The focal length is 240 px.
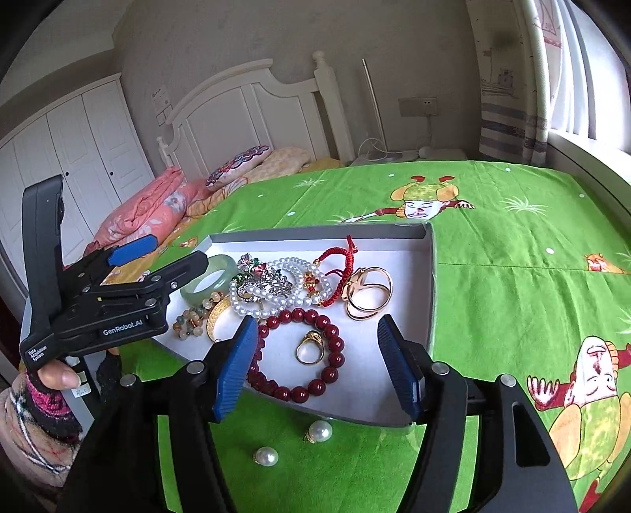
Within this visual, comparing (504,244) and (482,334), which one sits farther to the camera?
(504,244)

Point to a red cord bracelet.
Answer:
(335, 257)

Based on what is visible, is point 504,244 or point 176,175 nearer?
point 504,244

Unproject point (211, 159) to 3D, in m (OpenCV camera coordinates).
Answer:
(-0.724, -0.695, 1.454)

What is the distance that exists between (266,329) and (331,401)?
81mm

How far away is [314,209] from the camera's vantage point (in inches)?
14.29

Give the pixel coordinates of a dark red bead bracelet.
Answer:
(316, 355)

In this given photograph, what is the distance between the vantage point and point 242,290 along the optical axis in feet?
0.734

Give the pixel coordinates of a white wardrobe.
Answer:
(79,138)

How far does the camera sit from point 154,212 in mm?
978

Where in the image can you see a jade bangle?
[207, 286]

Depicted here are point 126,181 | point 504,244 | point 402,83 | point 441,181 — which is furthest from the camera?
point 126,181

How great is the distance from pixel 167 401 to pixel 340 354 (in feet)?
0.376

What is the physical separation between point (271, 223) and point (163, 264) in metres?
0.225

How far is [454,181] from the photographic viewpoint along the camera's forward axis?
317 millimetres

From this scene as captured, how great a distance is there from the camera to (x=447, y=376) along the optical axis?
0.217 feet

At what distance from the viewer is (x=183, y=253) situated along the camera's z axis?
0.387 m

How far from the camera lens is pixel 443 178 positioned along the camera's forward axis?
1.096 feet

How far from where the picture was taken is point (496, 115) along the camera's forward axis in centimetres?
50.3

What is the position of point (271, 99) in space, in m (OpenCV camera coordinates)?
(-0.234, -0.832, 1.040)

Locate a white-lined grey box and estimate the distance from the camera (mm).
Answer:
[364,384], 139 mm

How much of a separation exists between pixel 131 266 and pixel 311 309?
1.158 metres
